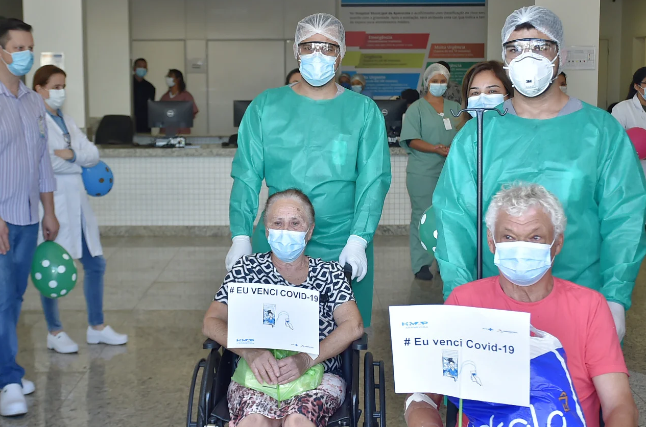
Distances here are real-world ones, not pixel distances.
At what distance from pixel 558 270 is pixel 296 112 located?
103cm

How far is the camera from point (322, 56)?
2482 mm

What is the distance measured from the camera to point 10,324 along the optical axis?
9.98ft

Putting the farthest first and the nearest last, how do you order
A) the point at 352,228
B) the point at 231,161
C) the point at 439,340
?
the point at 231,161 → the point at 352,228 → the point at 439,340

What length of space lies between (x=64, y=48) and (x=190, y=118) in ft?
4.64

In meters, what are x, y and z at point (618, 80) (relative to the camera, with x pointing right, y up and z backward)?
(4.91, 2.21, -12.17)

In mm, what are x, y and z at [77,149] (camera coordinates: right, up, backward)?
(-1268, 332, -3777)

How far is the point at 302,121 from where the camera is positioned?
8.27 feet

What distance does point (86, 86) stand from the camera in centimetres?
670

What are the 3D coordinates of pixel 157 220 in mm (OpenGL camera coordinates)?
(-1587, -68, -6997)

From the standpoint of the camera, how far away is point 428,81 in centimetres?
524

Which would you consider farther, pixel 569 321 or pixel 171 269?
pixel 171 269

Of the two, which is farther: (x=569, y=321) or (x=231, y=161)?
(x=231, y=161)

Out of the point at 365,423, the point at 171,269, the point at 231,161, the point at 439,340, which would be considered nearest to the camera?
the point at 439,340

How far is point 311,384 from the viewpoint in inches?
80.7

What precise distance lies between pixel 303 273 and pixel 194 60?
340 inches

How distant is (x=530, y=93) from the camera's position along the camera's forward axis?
199 cm

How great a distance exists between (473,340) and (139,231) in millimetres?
5904

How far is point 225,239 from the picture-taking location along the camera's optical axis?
22.8ft

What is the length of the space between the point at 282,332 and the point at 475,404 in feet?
1.79

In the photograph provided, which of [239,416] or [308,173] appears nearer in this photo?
[239,416]

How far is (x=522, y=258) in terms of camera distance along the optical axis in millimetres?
1677

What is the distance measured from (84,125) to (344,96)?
466 centimetres
